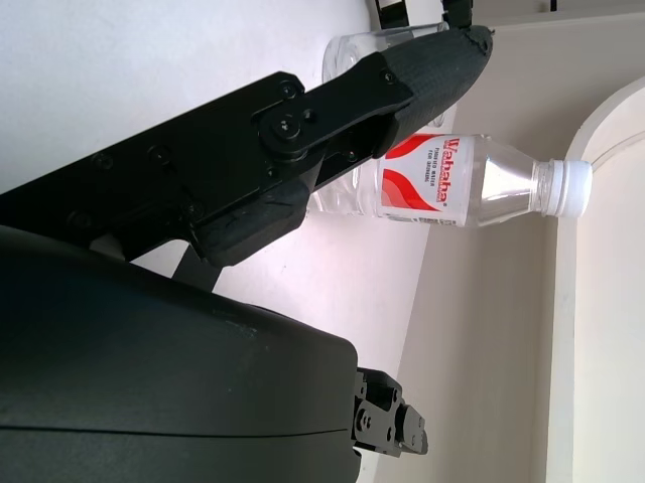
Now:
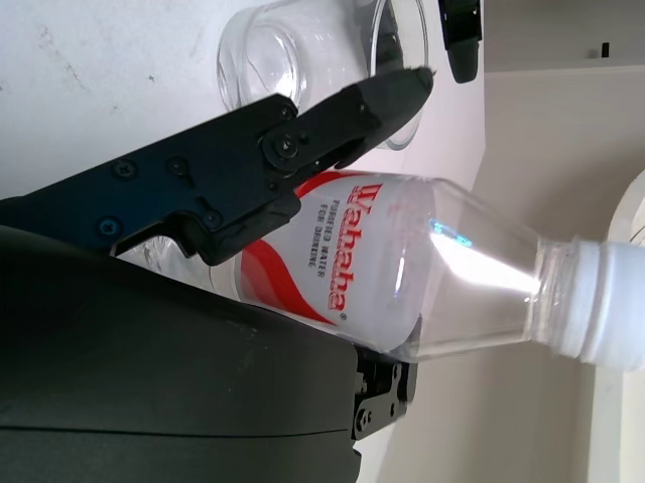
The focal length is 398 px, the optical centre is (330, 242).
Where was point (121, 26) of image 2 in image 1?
[291, 67]
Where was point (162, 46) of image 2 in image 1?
[305, 74]
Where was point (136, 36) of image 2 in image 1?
[296, 72]
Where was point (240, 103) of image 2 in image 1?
hidden
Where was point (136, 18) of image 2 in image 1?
[295, 61]
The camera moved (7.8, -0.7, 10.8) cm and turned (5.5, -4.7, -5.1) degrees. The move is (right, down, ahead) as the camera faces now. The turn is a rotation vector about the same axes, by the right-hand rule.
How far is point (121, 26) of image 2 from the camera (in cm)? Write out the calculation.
In image 1: (291, 67)
Lens distortion: small
With the camera's turn undone = (291, 67) rotated by (-5.5, 4.7, 5.1) degrees = (338, 110)
Shift in x = 338 - 121 = 217 px
Pixels from centre = 338 - 330 = 8 px
Depth = (focal length * move right - pixels from centre * move ahead) / shift = (398 * 7.8 - 8 * 10.8) / 217 = (3104.4 - 86.4) / 217 = 3018 / 217 = 13.9 cm
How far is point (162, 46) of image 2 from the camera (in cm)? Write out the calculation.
In image 1: (305, 74)
Lens distortion: small
With the camera's turn undone = (305, 74) rotated by (-5.5, 4.7, 5.1) degrees = (351, 117)
Shift in x = 351 - 162 = 189 px
Pixels from centre = 351 - 330 = 21 px
Depth = (focal length * move right - pixels from centre * move ahead) / shift = (398 * 7.8 - 21 * 10.8) / 189 = (3104.4 - 226.8) / 189 = 2877.6 / 189 = 15.2 cm
